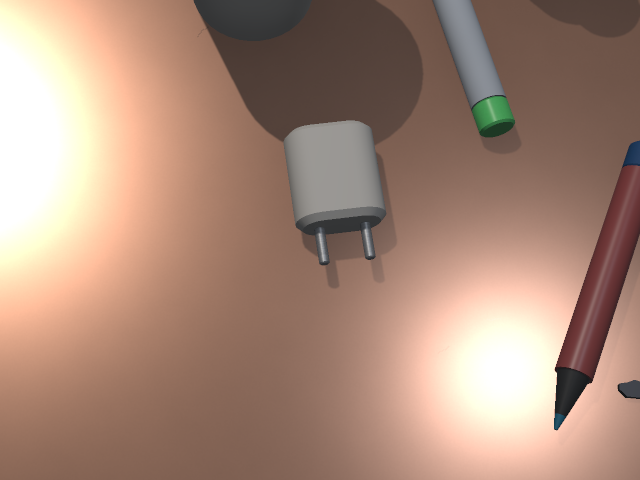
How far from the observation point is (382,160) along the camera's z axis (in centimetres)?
50.0

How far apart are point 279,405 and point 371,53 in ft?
0.541

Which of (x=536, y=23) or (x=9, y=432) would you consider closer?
(x=9, y=432)

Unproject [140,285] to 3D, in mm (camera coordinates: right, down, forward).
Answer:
(-74, 19, 475)

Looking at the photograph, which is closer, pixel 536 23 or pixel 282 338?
pixel 282 338

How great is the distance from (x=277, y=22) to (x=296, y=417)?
0.562 feet

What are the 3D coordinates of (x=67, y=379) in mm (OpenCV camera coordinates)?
(-101, 56, 460)

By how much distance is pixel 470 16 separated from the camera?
509 millimetres

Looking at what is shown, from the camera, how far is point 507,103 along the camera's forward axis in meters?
0.497

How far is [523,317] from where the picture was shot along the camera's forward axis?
0.477 m

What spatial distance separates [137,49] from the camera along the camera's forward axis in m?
0.513

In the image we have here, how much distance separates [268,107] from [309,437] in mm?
146

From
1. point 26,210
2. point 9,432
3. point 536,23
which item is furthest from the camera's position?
point 536,23

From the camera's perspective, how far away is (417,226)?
1.606ft

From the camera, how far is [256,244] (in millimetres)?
484

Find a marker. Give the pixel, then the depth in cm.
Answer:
(600, 289), 46.7 cm

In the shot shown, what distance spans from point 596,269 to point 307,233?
0.119m

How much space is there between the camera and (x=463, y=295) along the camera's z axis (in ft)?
1.574
